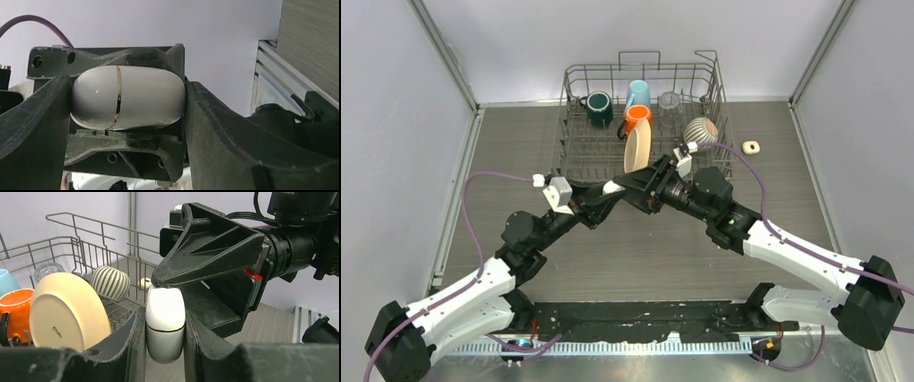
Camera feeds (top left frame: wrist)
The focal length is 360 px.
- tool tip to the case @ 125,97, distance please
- approximately 1.9 centimetres
